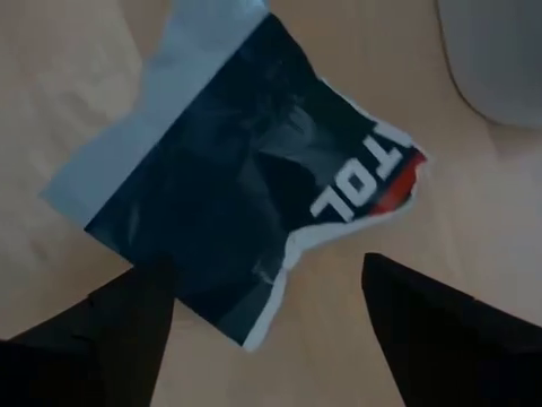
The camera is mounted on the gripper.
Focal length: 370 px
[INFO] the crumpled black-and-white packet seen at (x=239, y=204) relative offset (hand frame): 0.007 m left, then 0.006 m up, then 0.039 m forward
